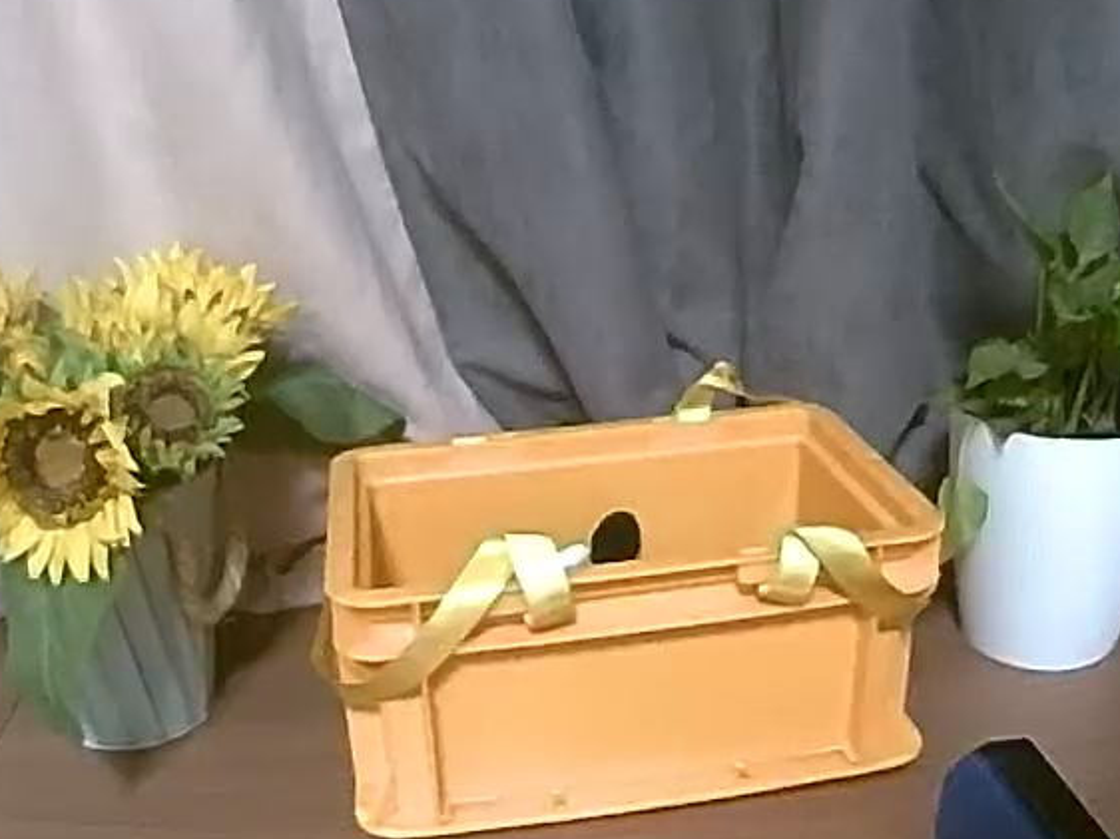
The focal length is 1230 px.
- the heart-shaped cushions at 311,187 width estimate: not in view
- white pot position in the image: 1057,533
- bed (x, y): not in frame
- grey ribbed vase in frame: yes
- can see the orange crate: yes
